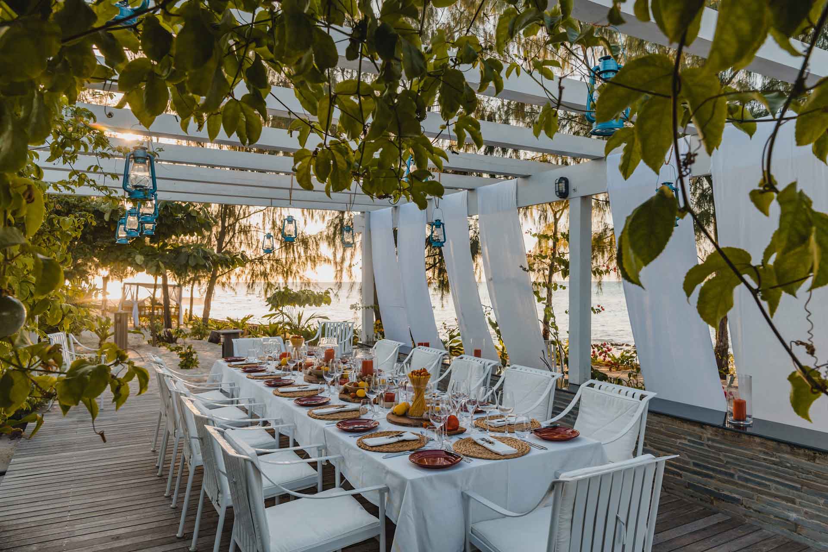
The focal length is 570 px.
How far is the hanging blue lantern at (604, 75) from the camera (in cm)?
244.9
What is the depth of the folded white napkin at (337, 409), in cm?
367.0
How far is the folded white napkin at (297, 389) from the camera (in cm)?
440.2
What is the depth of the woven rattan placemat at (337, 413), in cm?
354.5
